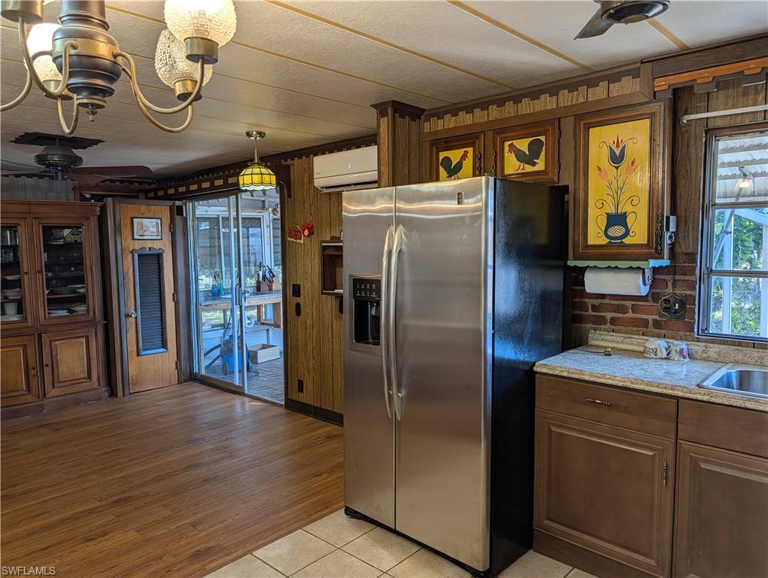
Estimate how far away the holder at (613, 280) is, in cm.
266.1
